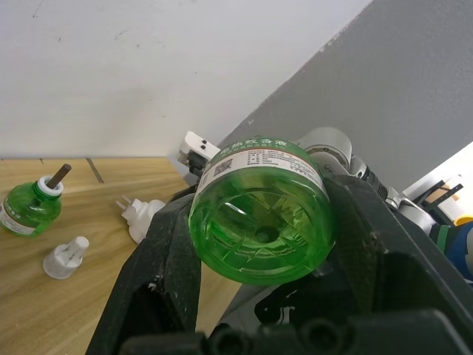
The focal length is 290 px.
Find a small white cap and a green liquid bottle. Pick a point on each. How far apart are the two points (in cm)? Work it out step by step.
Small white cap: at (63, 260), depth ≈ 24.4 cm
Green liquid bottle: at (30, 207), depth ≈ 24.0 cm
Gap across the image ≈ 5.2 cm
Depth gap = 24.4 − 24.0 = 0.4 cm
Total distance = √(gap across the image² + depth gap²) = √(5.2² + 0.4²) = 5.2 cm
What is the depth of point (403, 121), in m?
0.625
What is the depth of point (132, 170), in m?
0.450
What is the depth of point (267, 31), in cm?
42.5
